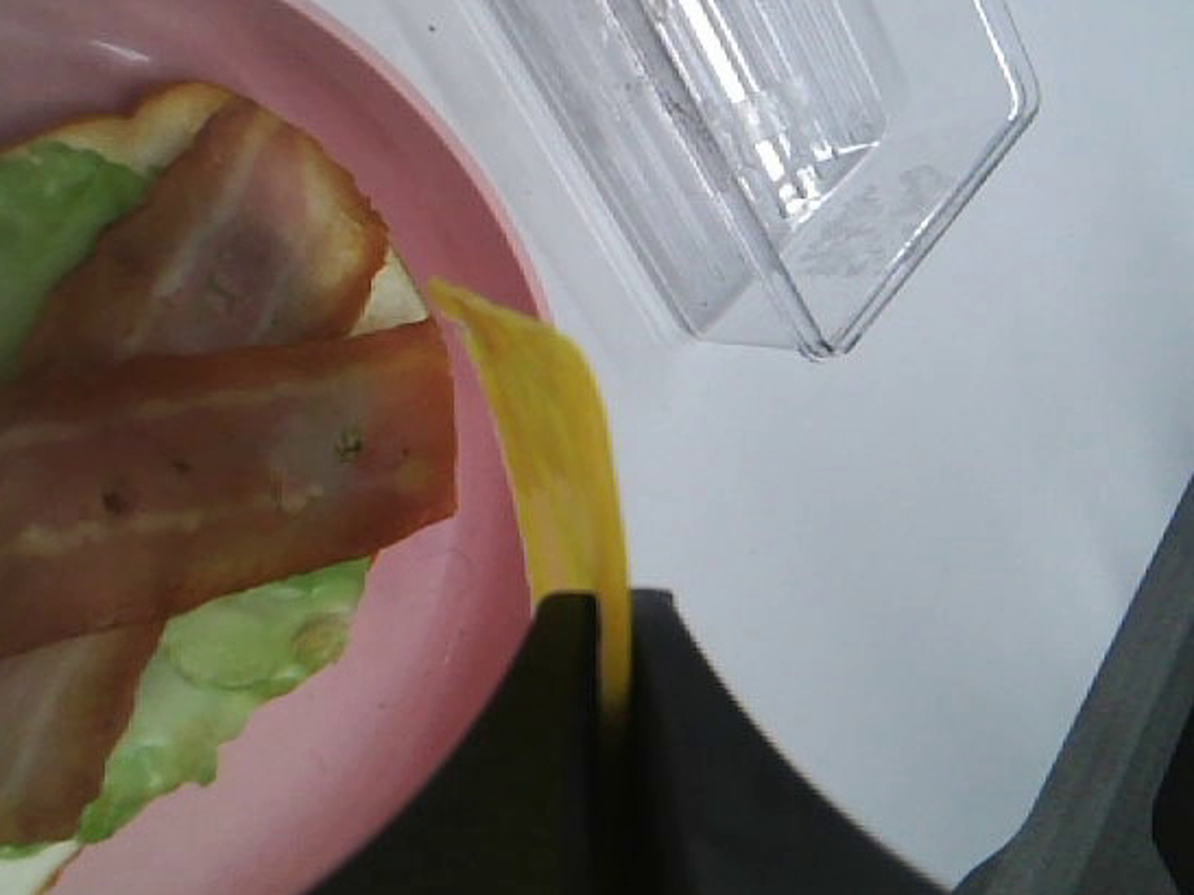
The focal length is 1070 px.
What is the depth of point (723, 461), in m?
0.321
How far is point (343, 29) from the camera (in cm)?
20.9
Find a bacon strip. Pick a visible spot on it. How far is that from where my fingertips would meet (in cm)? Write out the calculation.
Where the fingertips would meet: pixel (597, 667), depth ≈ 12.1 cm
Bacon strip: pixel (134, 492), depth ≈ 18.2 cm
Ahead = object depth − fingertip depth = 18.2 − 12.1 = 6.1 cm
Right of the fingertips ≈ -7.8 cm
Down from the fingertips ≈ -1.4 cm
Distance = √(ahead² + right² + down²) = √(6.1² + (-7.8)² + (-1.4)²) = 10.0 cm
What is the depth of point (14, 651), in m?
0.172
